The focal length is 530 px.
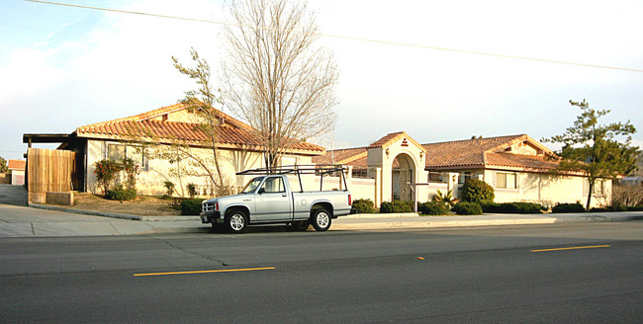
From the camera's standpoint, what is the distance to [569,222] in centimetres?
2516

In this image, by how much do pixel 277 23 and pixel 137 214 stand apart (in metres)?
10.7

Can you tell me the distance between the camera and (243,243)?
44.8ft

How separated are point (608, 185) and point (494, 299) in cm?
4146

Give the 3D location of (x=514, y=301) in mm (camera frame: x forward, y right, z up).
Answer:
(7438, 2712, -1963)

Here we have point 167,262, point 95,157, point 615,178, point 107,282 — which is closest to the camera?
point 107,282

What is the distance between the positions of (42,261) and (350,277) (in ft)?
19.4

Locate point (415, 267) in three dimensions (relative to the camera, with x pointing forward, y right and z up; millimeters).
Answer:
(10141, 1806, -2014)

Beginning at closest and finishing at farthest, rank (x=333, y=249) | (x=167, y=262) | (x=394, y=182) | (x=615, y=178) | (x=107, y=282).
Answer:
(x=107, y=282)
(x=167, y=262)
(x=333, y=249)
(x=394, y=182)
(x=615, y=178)

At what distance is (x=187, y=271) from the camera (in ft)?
30.4

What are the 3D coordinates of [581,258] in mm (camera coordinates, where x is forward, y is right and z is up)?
(11664, 5711, -2121)

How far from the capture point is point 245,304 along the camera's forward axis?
6.95 m

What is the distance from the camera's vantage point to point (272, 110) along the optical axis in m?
25.1

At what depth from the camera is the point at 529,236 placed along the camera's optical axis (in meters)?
16.3

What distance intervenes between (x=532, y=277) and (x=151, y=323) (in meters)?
6.58

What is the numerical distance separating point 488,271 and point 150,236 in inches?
381

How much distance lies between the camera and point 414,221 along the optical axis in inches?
854

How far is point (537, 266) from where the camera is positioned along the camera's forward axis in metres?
10.5

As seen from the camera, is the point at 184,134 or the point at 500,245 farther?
the point at 184,134

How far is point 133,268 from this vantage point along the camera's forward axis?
947 centimetres

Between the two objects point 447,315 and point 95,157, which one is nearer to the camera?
point 447,315

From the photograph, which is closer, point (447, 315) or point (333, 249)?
point (447, 315)

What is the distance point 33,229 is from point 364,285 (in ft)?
39.2
